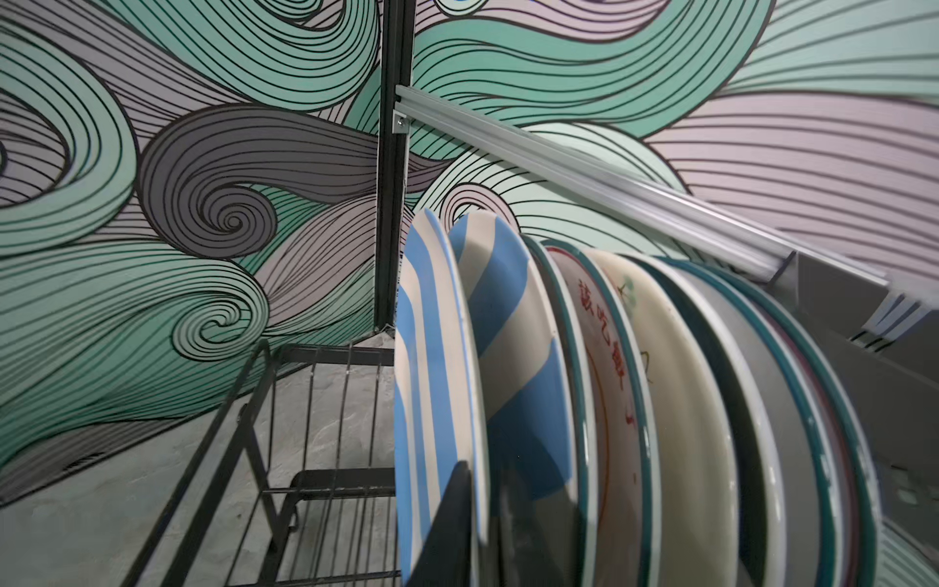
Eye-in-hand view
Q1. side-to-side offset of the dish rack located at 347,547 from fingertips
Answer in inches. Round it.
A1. 6 in left

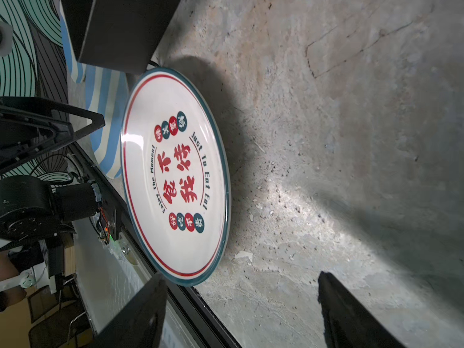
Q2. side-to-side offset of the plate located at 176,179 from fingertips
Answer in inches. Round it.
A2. 3 in left

